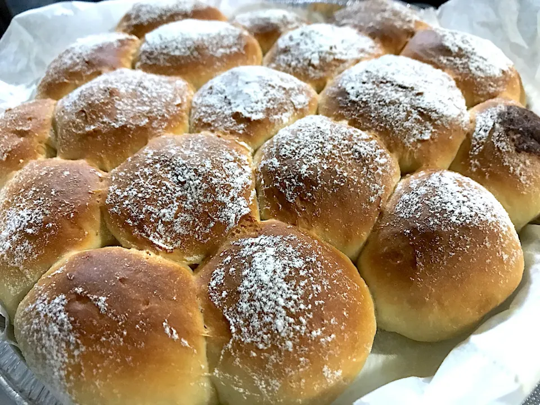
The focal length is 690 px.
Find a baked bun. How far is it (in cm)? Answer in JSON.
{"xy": [439, 256], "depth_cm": 24.0}
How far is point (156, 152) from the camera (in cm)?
26.5
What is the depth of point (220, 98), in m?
0.29
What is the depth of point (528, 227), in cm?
27.4
